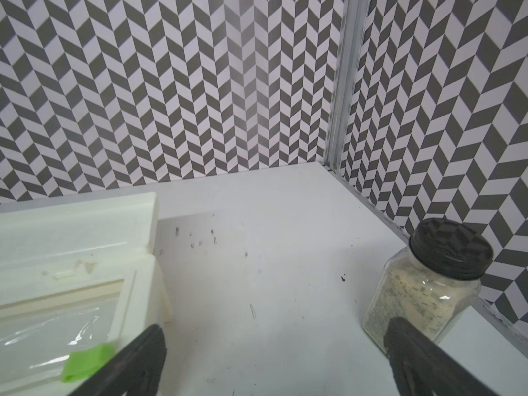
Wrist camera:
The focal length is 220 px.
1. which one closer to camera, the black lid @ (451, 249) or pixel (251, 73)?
That would be the black lid @ (451, 249).
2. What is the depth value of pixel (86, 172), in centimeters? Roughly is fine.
Around 45 cm.
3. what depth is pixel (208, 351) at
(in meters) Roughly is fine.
Its depth is about 0.20 m.
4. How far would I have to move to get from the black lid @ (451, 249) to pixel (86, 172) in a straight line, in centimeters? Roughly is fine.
I'd say 59 cm.
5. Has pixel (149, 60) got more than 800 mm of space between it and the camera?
no
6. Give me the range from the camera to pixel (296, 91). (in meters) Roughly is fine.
About 0.49 m from the camera.
